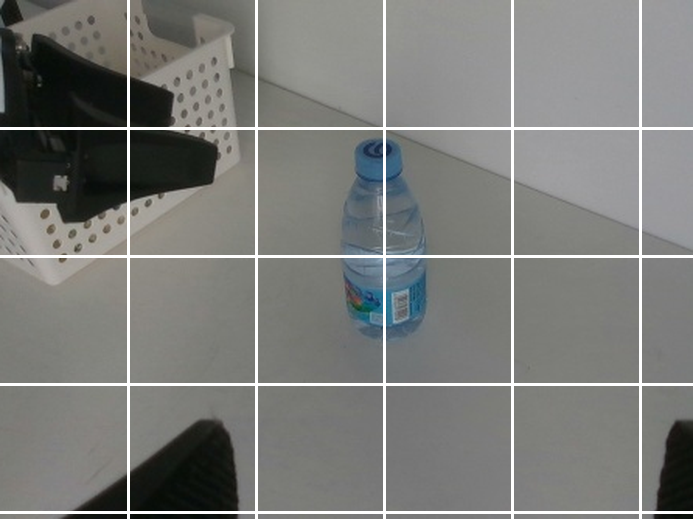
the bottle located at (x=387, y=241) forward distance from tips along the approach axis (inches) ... 14.2
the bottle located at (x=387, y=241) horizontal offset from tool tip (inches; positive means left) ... 1.0
